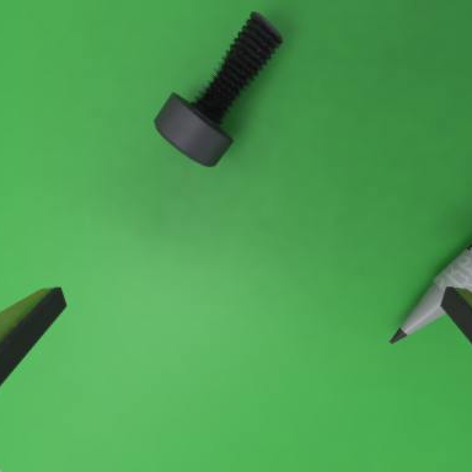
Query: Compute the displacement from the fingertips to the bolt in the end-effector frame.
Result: I'd say 1.1 centimetres left, 5.1 centimetres up and 2.7 centimetres forward.
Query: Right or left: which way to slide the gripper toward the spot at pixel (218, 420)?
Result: Looks like left.
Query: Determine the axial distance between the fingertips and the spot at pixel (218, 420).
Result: About 2.0 centimetres.
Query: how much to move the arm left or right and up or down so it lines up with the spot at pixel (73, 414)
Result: Translate 8.7 centimetres left and 8.7 centimetres down.
